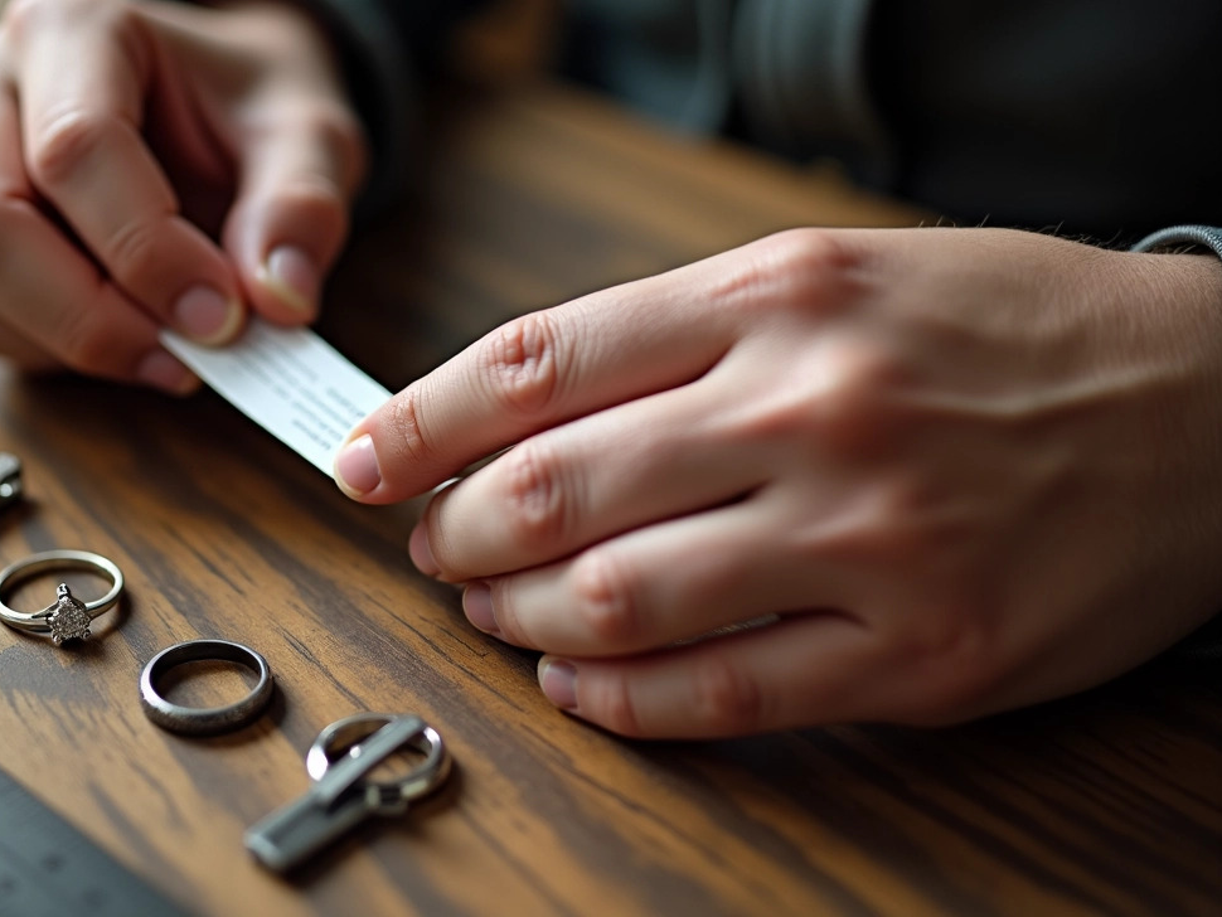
(1) If I drew a straight line from the plain dark metal band @ <197, 713> to the diamond engagement ring @ <64, 605>, how long would it be?
A) 50 mm
B) 80 mm
C) 127 mm
D) 31 mm
Solution: D
(2) For this image, is the diamond engagement ring @ <64, 605> less than 520 mm away from the camera?
A) Yes
B) No
Solution: A
(3) how much behind the point at <722, 602> is the white paper strip @ <287, 384>
A) 65 mm
B) 124 mm
C) 34 mm
Solution: A
(4) Checking: how far is the point at <195, 580> from my camera right now?
A) 179 mm
B) 294 mm
C) 109 mm
Solution: B
